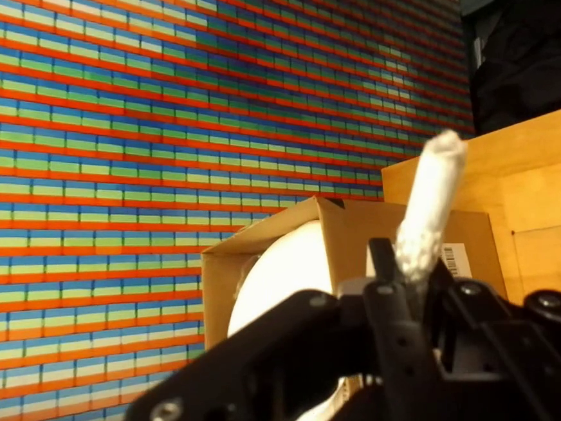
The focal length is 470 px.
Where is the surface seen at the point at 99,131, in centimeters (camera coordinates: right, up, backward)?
(-30.4, 13.4, -82.2)

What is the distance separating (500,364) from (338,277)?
0.348 m

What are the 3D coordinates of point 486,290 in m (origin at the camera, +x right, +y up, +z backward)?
(0.056, -0.022, -0.124)

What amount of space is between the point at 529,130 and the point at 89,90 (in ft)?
2.273

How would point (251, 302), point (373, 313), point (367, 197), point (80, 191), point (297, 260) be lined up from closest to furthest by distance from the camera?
point (373, 313) < point (297, 260) < point (251, 302) < point (80, 191) < point (367, 197)

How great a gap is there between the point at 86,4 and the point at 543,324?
0.911m

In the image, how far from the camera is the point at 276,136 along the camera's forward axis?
3.333 ft

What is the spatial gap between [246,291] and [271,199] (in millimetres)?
394

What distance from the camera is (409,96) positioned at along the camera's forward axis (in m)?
1.279

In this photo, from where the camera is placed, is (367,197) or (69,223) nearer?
(69,223)

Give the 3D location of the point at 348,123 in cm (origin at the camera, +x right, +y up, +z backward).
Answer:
(16.6, 21.1, -113.6)

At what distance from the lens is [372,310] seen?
117mm

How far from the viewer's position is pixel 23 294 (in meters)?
0.734

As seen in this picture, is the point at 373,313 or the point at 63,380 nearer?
the point at 373,313

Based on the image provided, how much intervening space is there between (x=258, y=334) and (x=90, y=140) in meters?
0.784

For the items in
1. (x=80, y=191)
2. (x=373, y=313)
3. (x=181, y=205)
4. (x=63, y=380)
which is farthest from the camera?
(x=181, y=205)

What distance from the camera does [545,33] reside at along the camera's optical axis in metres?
1.354

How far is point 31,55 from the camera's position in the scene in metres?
0.781

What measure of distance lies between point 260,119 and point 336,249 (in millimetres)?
605

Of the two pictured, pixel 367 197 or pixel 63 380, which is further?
pixel 367 197

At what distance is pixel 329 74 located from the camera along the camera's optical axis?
1.124m

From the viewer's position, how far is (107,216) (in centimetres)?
81.1

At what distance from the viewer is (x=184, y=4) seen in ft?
3.083
